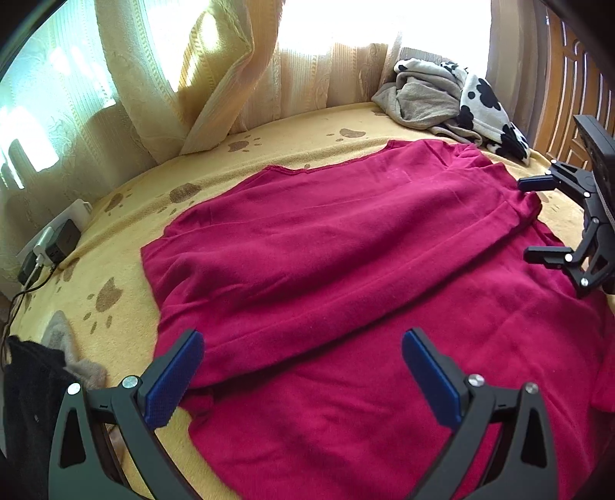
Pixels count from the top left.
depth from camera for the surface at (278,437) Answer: 9.9 cm.
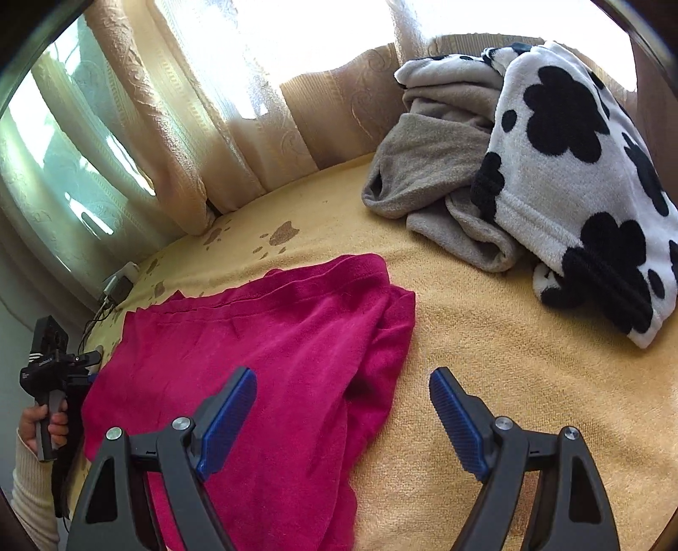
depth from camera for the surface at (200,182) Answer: 32.2 cm.
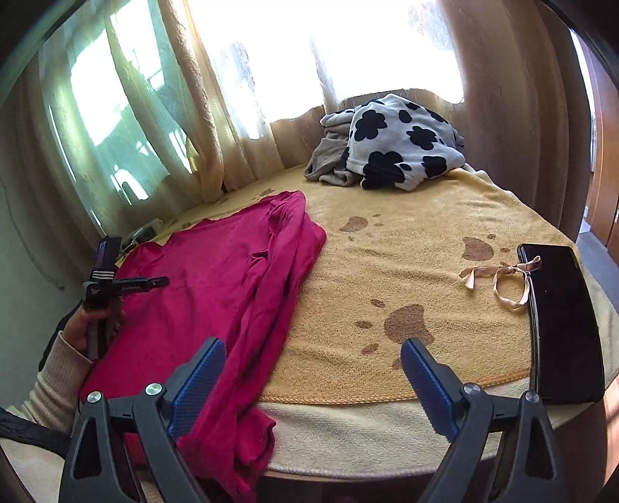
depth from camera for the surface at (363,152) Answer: 37.6 cm.
